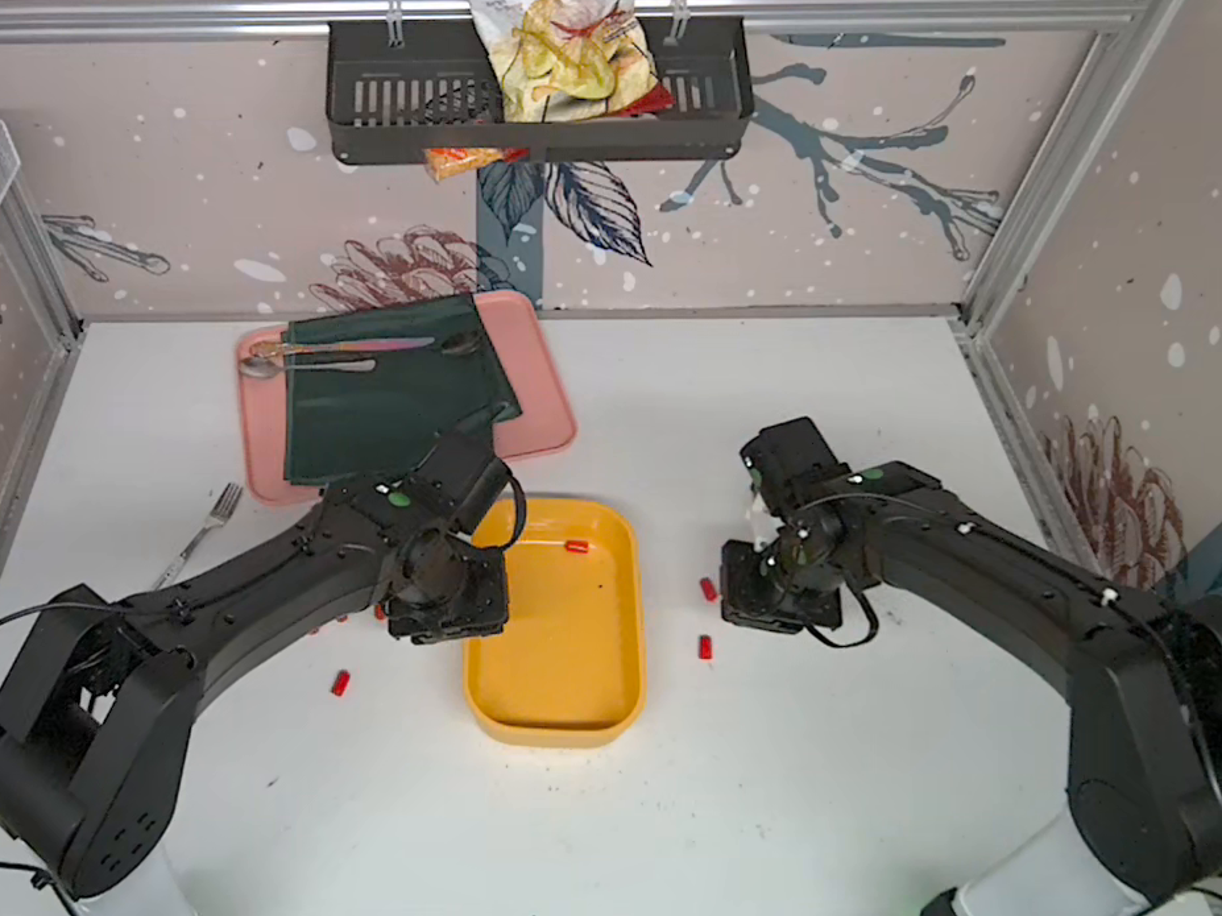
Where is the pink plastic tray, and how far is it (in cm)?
(543, 422), 111.1 cm
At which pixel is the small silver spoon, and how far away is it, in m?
(256, 365), 1.163 m
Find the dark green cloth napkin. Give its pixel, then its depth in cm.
(334, 419), 112.2 cm
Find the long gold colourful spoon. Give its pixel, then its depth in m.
(265, 344), 1.204 m
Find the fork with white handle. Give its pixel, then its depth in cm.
(223, 509), 105.2 cm
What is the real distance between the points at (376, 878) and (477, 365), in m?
0.576
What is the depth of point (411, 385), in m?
1.162
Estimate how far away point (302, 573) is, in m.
0.562
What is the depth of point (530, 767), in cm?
86.9
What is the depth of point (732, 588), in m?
0.814
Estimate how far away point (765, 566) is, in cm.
79.9
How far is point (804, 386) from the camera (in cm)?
115.9
